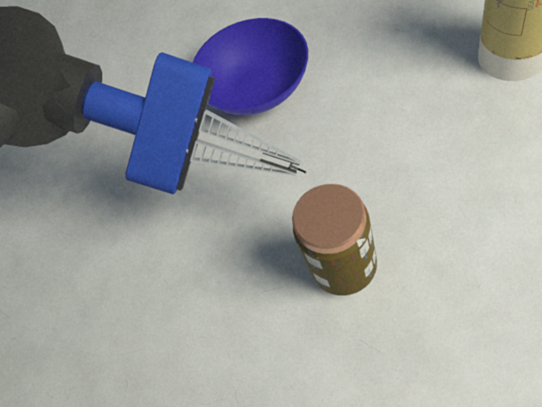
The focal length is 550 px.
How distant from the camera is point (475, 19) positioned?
0.768m

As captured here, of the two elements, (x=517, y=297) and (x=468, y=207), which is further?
(x=468, y=207)

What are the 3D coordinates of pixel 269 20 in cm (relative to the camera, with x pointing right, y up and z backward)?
(-0.2, 26.2, -78.8)

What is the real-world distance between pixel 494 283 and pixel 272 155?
10.91 inches

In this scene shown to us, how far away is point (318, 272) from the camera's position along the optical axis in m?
0.568

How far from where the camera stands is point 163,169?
582 mm

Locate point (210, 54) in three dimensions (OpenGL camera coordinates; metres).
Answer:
(-0.087, 0.216, -0.803)

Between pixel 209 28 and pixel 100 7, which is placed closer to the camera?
pixel 209 28

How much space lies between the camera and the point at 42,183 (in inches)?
31.76

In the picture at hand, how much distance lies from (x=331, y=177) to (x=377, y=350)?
22.6 cm

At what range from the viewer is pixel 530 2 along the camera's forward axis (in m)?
0.592

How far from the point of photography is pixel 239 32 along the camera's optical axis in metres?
0.807

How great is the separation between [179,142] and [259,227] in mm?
166

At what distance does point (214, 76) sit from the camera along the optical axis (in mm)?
804

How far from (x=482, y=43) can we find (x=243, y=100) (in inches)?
13.06

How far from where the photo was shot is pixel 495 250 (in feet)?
1.966

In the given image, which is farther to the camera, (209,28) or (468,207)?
(209,28)
